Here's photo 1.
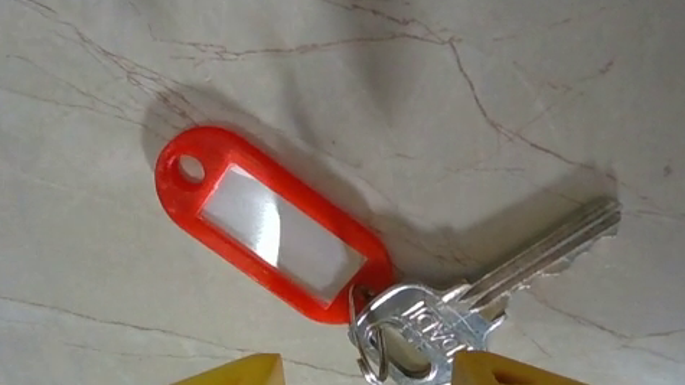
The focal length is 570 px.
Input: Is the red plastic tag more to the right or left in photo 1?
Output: left
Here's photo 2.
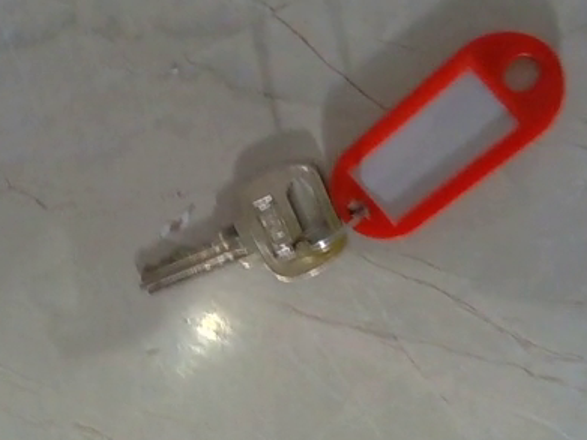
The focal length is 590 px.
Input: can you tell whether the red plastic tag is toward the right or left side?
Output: right
